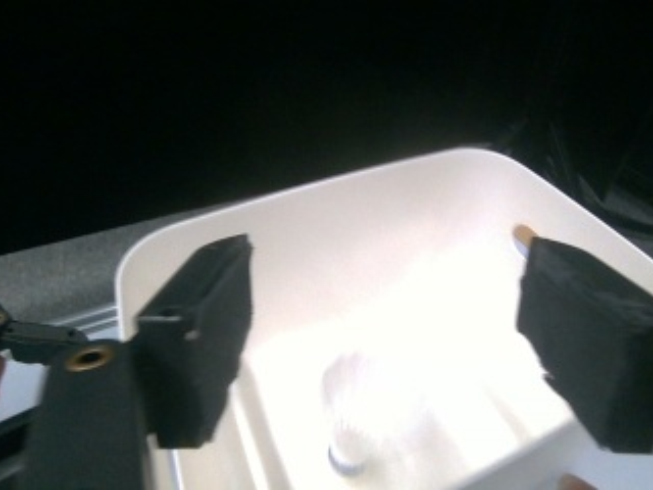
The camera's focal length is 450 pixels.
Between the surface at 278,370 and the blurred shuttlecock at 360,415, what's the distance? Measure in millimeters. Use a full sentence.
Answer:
The blurred shuttlecock at 360,415 lies at a distance from the surface at 278,370 of about 76 mm.
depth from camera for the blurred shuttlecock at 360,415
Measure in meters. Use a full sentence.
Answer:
The depth of the blurred shuttlecock at 360,415 is 0.317 m.
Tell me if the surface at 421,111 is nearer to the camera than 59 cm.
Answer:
No
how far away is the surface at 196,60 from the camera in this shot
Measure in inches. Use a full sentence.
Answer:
The surface at 196,60 appears at a camera distance of 40.2 in.
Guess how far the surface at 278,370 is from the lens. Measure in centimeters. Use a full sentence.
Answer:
Along the camera's viewing axis, the surface at 278,370 is 35.4 cm out.
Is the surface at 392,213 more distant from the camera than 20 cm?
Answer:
Yes
